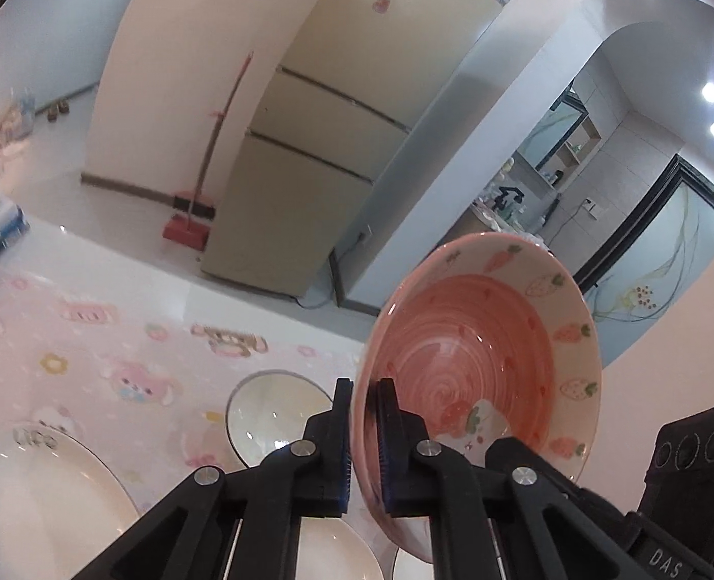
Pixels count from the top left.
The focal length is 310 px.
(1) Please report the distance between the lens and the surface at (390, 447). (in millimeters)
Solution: Roughly 78 millimeters.
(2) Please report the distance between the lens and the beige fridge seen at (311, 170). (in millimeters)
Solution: Roughly 1037 millimeters.
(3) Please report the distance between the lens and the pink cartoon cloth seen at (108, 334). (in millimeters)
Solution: Roughly 259 millimeters.
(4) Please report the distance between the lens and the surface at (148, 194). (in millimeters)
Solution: Roughly 1355 millimeters.
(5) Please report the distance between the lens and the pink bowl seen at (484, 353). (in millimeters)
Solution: Roughly 146 millimeters.
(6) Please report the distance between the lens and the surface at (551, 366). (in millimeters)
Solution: Roughly 133 millimeters.
